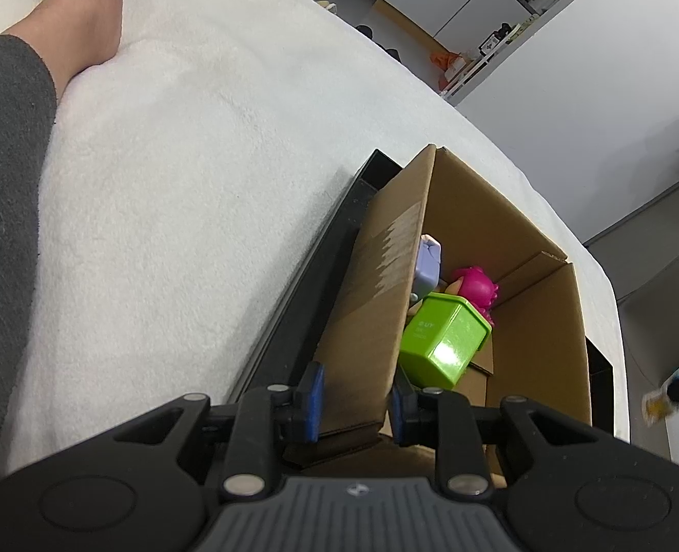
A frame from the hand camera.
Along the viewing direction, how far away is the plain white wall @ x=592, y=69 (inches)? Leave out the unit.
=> 41.8
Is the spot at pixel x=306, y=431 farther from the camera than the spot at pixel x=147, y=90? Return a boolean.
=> false
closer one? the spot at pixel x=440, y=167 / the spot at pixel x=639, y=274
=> spot at pixel x=440, y=167
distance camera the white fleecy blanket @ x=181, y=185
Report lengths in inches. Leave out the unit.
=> 9.4
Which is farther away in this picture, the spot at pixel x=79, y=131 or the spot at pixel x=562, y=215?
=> spot at pixel x=562, y=215
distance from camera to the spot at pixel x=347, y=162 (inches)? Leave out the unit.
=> 13.8
